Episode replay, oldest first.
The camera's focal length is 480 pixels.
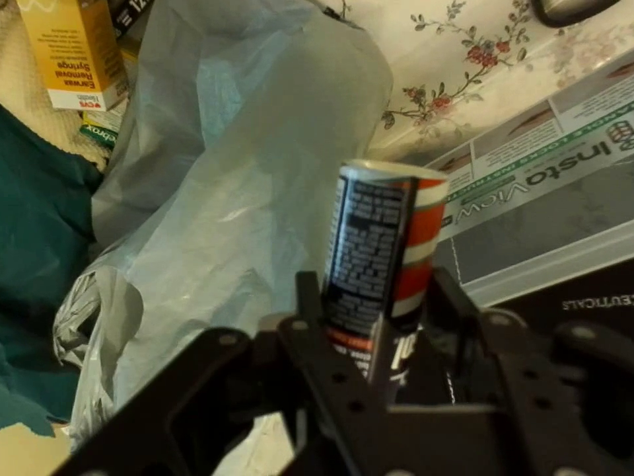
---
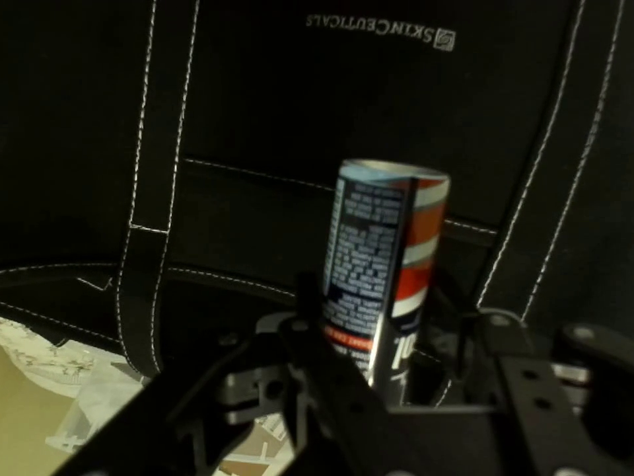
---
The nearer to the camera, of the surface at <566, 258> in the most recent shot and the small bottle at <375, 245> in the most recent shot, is the small bottle at <375, 245> in the most recent shot.
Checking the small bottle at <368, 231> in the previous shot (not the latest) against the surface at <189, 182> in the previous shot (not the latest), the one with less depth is the small bottle at <368, 231> in the previous shot (not the latest).
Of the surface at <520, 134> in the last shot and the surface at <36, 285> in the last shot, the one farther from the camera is the surface at <36, 285> in the last shot.
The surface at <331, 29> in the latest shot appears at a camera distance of 27 cm.
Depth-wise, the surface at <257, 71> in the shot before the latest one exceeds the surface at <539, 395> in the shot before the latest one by 22 cm.
